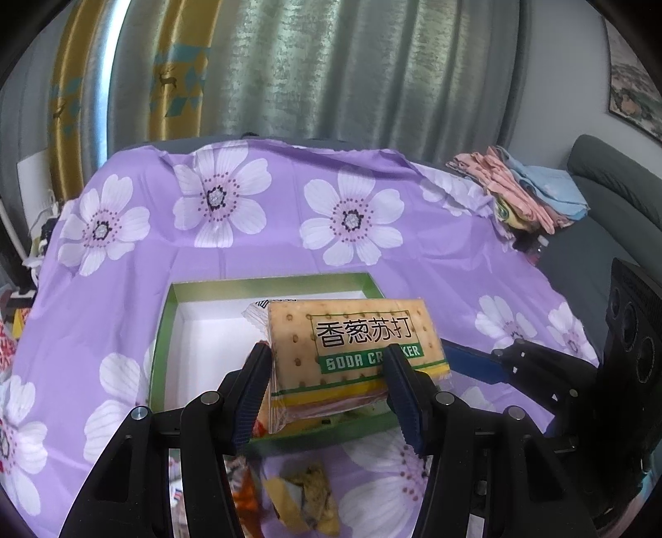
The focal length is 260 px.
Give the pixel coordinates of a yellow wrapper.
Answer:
(306, 500)

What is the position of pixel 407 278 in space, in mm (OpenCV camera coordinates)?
(150, -8, 467)

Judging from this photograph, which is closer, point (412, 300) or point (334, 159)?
point (412, 300)

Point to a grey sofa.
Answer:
(612, 194)

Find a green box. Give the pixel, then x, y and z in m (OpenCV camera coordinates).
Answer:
(164, 331), at (-0.177, 0.052, 0.230)

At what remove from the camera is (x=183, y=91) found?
1.901 feet

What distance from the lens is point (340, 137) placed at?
0.893 m

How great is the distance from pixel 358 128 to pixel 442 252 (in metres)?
0.647

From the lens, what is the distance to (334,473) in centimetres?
20.0

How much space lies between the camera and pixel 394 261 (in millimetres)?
509

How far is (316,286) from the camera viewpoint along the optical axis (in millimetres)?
344

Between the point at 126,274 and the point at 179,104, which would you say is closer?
the point at 126,274

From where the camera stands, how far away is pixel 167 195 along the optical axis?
1.412ft

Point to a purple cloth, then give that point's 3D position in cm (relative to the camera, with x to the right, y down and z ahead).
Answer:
(289,231), at (-8.2, -10.8, 52.9)

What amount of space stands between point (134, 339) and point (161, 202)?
0.312 meters

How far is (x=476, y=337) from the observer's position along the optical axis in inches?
14.84

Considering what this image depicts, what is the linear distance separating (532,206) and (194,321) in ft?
2.814

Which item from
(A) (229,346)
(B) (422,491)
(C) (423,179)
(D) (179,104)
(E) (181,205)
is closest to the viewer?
(B) (422,491)

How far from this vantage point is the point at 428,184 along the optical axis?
547 millimetres

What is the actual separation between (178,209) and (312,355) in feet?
1.604

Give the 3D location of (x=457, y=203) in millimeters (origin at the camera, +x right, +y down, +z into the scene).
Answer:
(320, -197, 554)
